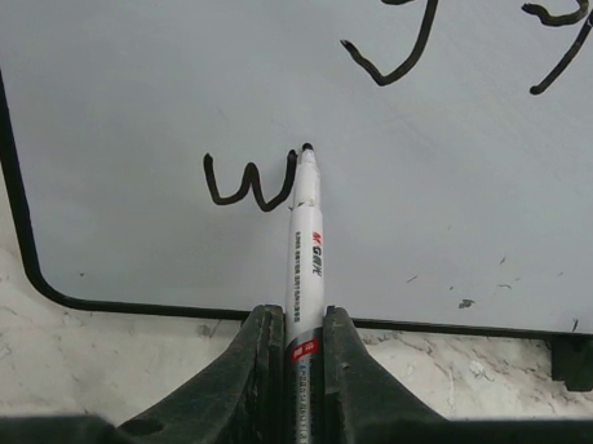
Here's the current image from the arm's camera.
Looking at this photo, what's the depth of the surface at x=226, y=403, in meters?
Approximately 0.082m
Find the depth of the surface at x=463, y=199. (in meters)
Approximately 0.208m
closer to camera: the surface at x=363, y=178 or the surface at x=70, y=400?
The surface at x=363, y=178
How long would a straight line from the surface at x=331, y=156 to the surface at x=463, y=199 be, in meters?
Approximately 0.054m
